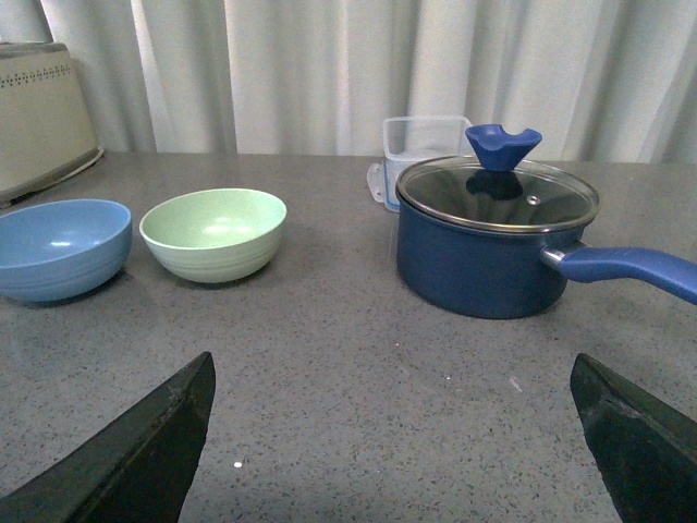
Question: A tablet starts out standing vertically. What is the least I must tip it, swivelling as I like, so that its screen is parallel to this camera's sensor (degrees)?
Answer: 30

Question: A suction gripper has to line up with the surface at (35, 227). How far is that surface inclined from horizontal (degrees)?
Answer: 68

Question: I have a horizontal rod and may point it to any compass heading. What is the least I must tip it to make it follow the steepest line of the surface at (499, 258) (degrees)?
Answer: 84

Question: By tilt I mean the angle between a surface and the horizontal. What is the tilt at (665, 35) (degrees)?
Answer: 84

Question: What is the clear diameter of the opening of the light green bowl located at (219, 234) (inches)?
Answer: 5

